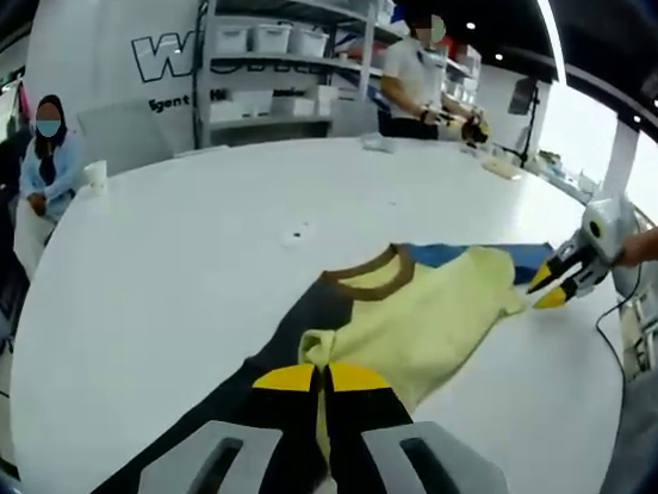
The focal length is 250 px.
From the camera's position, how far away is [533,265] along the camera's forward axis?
14.53 inches

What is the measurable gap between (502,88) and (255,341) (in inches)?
241.56

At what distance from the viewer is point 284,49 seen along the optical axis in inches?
59.54

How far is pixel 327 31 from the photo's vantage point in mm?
2114

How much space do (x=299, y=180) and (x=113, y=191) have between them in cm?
49.7

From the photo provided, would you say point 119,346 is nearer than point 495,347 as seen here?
Yes

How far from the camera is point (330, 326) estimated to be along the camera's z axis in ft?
0.776

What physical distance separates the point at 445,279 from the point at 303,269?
172 mm

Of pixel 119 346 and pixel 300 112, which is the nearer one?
pixel 119 346

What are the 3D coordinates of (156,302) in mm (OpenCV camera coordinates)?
(-194, 62, 232)

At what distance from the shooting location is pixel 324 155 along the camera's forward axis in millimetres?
759

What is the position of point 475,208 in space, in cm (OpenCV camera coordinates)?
(36.8, -9.8, 55.7)

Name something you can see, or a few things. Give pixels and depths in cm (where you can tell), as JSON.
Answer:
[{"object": "seated person", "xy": [48, 160]}, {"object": "standing person", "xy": [413, 82], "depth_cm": 121.7}, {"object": "yellow garment", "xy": [415, 321]}, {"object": "small cup", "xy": [95, 176]}, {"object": "desk", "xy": [200, 238], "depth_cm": 34.0}]

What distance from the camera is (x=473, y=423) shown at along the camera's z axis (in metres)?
0.156

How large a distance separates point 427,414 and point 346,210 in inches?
13.97

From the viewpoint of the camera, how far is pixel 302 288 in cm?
28.2

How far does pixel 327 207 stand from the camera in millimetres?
455

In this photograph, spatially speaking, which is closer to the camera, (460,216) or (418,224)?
(418,224)
